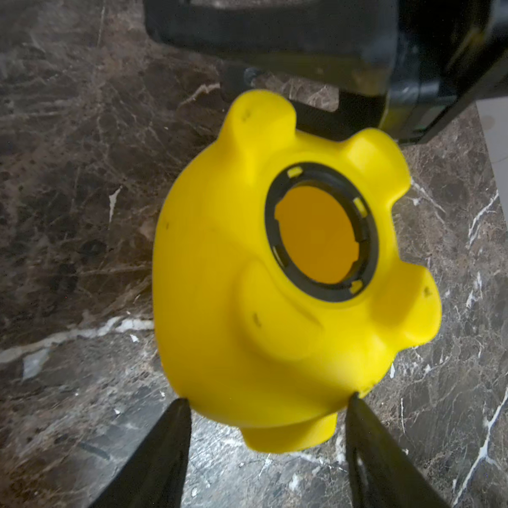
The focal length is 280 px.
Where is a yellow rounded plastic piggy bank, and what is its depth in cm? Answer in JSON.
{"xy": [291, 302], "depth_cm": 7.8}
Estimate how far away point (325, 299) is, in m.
0.08
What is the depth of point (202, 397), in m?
0.09
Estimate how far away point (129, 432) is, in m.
0.14
